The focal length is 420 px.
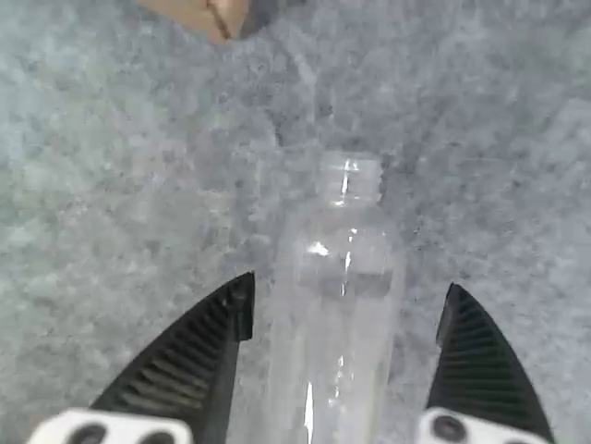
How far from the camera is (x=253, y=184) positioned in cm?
14.6

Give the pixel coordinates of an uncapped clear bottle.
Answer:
(340, 264)

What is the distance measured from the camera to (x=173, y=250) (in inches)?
5.90

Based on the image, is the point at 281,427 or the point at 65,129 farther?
the point at 281,427

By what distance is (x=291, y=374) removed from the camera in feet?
0.54

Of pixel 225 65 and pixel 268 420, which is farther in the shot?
pixel 268 420

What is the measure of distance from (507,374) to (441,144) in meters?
0.08

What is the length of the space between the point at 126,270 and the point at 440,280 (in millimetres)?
120

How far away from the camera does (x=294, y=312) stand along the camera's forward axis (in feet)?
0.51

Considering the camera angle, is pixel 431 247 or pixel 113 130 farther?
pixel 431 247

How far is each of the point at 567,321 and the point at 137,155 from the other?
186 millimetres

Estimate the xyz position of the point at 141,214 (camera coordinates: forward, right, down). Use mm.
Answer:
(145, -56, -3)

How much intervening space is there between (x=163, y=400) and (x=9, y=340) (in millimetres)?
109

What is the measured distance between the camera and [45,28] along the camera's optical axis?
0.12m

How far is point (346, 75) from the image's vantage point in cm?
13.8

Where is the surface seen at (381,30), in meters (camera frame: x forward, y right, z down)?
(0.136, 0.025, -0.062)

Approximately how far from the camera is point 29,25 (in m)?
0.12

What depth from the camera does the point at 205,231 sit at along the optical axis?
0.15 m
